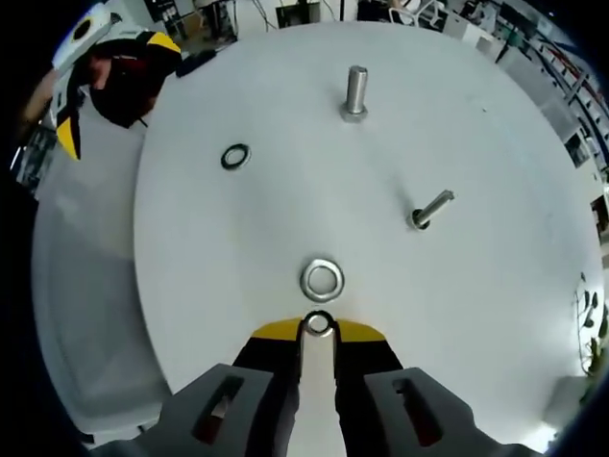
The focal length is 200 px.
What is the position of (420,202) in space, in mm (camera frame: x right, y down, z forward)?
(110, -25, 172)

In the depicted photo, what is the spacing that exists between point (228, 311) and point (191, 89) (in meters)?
0.39

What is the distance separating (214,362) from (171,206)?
6.76 inches

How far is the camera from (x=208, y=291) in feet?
0.54

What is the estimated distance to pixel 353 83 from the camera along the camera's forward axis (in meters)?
0.16

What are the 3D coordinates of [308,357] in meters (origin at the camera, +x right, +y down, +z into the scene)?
(0.003, 0.104, 0.142)

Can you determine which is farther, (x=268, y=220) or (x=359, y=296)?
(x=268, y=220)

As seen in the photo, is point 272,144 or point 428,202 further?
point 272,144

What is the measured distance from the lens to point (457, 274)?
148mm

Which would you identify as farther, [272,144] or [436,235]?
[272,144]

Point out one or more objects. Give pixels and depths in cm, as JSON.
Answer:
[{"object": "tiny washer", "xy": [318, 324], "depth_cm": 11.8}]

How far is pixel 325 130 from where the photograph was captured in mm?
206

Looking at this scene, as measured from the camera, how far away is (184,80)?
11.95 inches

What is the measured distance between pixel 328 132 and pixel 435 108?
0.580ft

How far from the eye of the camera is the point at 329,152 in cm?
19.6

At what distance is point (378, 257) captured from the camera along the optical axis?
16.1 centimetres

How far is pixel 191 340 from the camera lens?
152 mm

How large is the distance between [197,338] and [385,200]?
219mm
